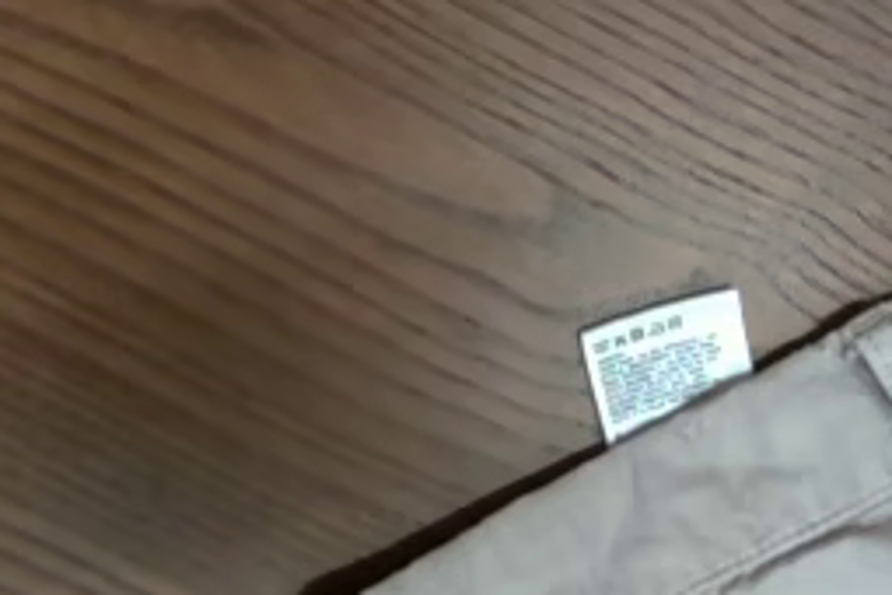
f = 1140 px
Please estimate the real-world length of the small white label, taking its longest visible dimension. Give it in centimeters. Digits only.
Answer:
3.6
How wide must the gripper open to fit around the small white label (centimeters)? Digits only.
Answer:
2.3
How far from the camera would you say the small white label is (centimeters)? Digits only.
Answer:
25.9
